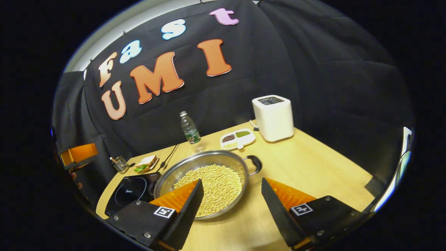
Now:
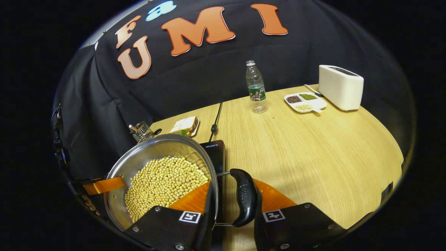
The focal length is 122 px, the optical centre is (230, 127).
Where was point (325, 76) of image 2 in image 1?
[255, 110]
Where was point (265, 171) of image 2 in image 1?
hidden
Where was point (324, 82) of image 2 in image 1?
[256, 116]
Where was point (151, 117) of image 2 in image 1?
[130, 152]
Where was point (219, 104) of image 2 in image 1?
[175, 146]
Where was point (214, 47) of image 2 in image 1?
[170, 95]
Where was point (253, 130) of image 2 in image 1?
hidden
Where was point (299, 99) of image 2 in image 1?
[234, 137]
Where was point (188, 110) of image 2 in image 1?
[156, 149]
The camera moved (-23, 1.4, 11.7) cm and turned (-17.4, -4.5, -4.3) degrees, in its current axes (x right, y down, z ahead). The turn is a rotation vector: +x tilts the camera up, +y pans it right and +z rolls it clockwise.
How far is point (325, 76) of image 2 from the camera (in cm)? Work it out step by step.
Same point in image 1: (255, 110)
Lens distortion: too large to triangulate
Estimated depth ~ 35.0 cm
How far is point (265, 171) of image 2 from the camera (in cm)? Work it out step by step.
Same point in image 1: hidden, so can't triangulate
Estimated depth ~ 26.1 cm
